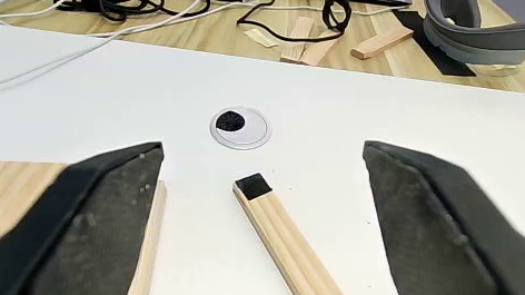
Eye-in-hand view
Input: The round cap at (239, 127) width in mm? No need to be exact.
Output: 55 mm
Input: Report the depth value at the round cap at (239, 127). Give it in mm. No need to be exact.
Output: 308 mm
